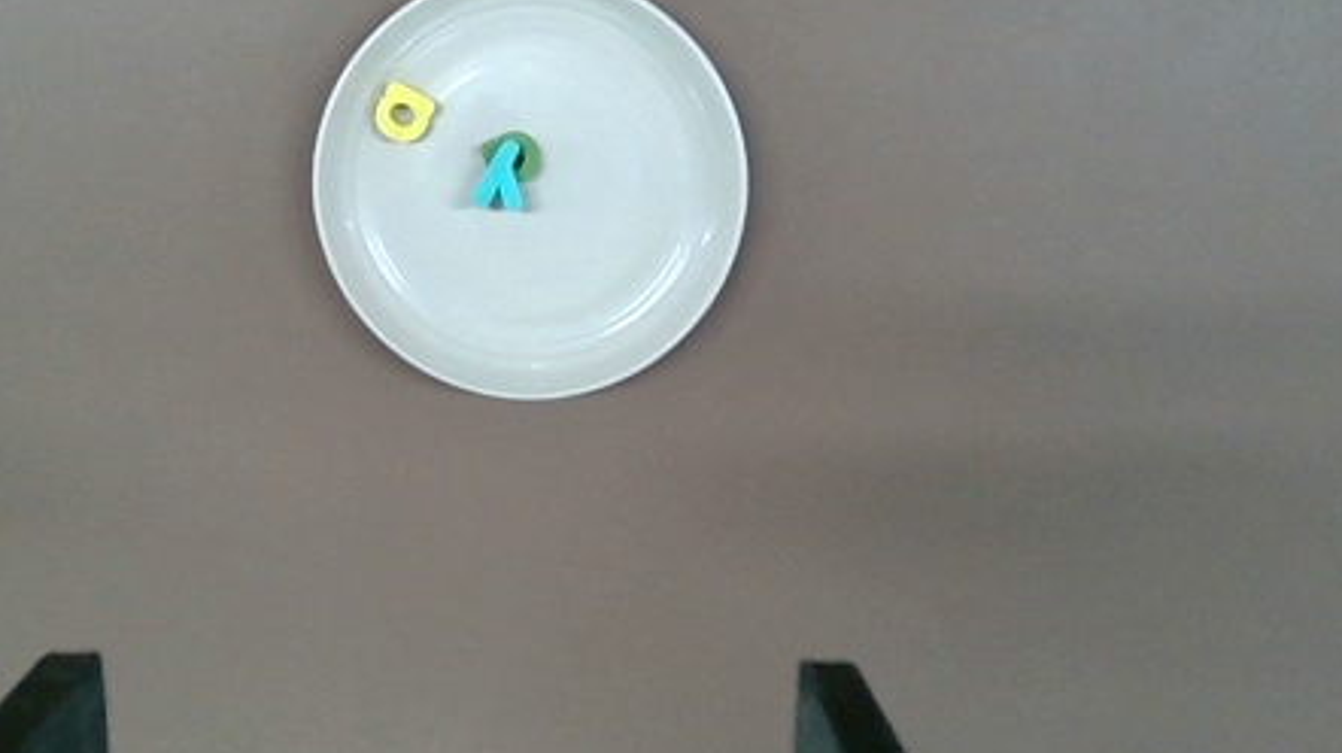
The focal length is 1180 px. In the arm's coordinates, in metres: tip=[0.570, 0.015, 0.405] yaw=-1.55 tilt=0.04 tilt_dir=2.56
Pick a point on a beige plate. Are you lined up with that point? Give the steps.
Beige plate: pixel (593, 317)
Where the gripper would land: (527, 258)
Error right in the picture: about 0.031 m
Error up in the picture: about -0.029 m
Picture right, in the arm's axes = (cos(yaw), sin(yaw)) = (cos(-1.55), sin(-1.55)) = (0.021, -1.000)
Picture up, in the arm's axes = (-sin(yaw), cos(yaw)) = (1.000, 0.021)
Move = error right * picture right + error up * picture up = 0.031 * (0.021, -1.000) + (-0.029) * (1.000, 0.021) = (-0.028, -0.032) m
Goal = tip + move = (0.570, 0.015) + (-0.028, -0.032) = (0.542, -0.017) m
Length of the move = sqrt((-0.028)^2 + (-0.032)^2) = 0.043 m
Lined up (within 0.02 m)? 0.043 >= 0.02, so no
